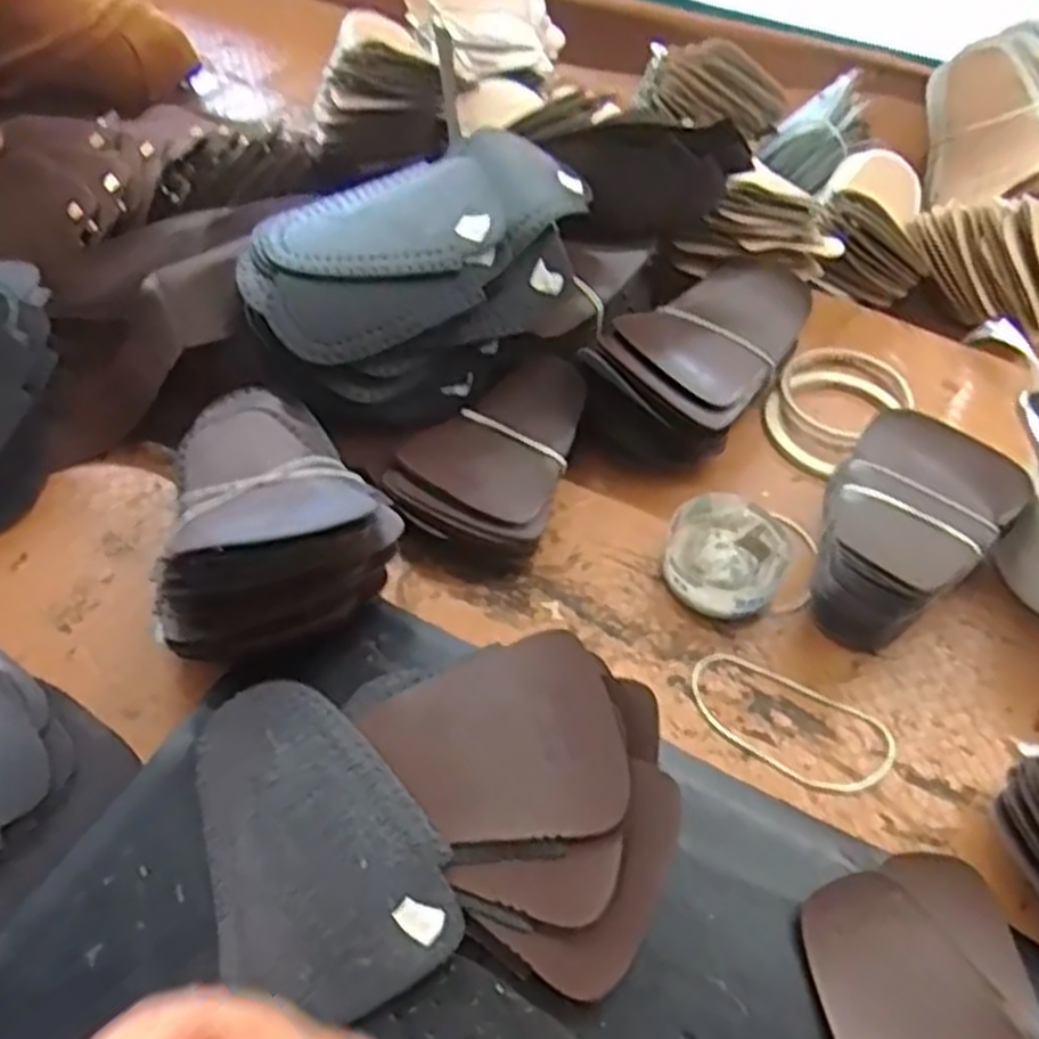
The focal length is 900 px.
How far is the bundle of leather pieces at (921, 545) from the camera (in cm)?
48.1
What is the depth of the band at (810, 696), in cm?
44.2
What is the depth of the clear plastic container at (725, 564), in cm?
48.8
